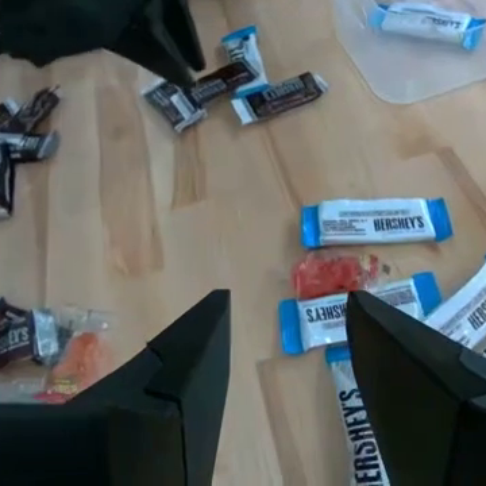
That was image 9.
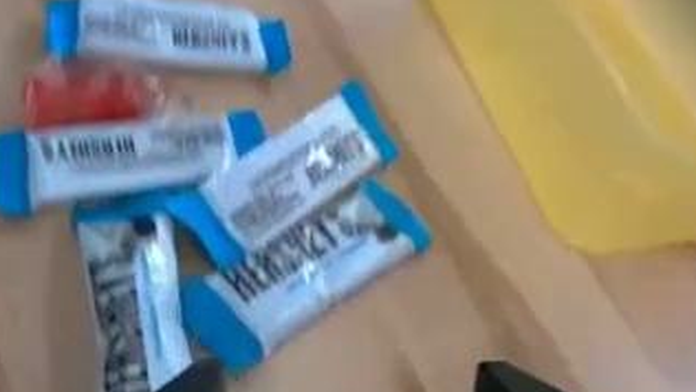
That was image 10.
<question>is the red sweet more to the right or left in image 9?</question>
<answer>right</answer>
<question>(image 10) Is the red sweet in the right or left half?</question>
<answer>left</answer>
